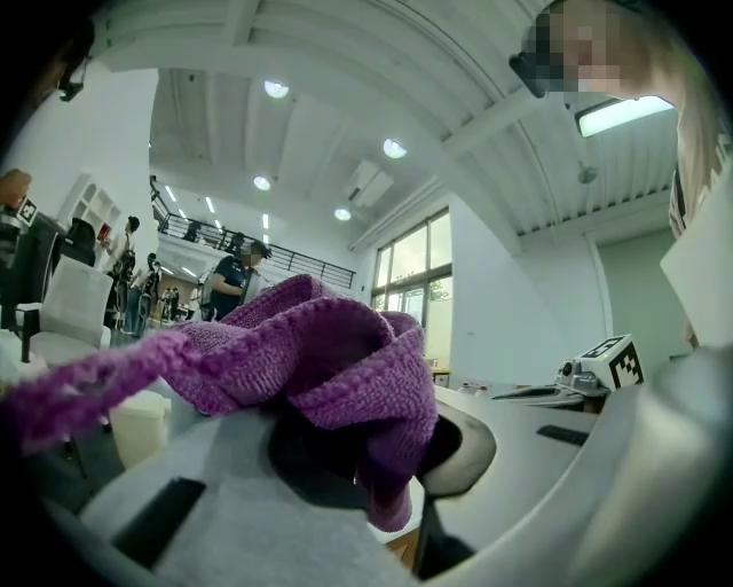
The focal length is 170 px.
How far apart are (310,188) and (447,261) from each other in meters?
5.073

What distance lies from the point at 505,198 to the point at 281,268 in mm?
6086

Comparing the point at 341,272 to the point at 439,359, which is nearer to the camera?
the point at 439,359

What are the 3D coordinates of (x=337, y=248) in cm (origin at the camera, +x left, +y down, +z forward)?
(141.4, -171.5, 659.0)

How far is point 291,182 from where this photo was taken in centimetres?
508.4

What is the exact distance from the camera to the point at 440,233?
13.389 feet

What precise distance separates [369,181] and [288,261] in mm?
3822

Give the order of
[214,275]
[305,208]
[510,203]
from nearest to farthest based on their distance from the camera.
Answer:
1. [214,275]
2. [510,203]
3. [305,208]

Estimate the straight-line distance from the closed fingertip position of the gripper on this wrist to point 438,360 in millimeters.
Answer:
3715

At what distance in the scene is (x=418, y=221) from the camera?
192.04 inches

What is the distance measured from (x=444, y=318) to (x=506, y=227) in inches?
85.45

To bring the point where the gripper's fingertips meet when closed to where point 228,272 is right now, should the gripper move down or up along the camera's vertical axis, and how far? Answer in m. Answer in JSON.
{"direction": "up", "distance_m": 0.222}

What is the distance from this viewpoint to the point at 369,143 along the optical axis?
11.765 ft

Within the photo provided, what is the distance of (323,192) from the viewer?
531.9 centimetres

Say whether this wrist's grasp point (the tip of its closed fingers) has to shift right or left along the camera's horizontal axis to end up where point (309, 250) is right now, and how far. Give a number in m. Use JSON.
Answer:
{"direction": "left", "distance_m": 2.381}

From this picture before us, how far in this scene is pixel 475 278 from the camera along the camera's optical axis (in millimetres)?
2676

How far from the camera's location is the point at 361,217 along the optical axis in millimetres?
5690

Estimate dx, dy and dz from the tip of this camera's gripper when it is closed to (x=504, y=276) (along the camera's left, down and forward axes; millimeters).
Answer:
(-1991, -277, 2130)

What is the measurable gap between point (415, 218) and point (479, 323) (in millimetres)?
3553

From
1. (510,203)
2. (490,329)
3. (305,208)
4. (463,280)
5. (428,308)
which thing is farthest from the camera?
(305,208)

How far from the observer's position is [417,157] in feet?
3.851

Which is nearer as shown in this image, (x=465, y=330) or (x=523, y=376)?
(x=523, y=376)

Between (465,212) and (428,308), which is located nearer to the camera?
(465,212)

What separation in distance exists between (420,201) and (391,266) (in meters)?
2.198

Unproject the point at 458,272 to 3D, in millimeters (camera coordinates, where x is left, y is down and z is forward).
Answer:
(-1593, -359, 2998)

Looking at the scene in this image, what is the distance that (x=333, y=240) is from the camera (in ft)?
21.348

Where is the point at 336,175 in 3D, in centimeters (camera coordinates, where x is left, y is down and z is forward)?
(114.5, -358.4, 467.4)
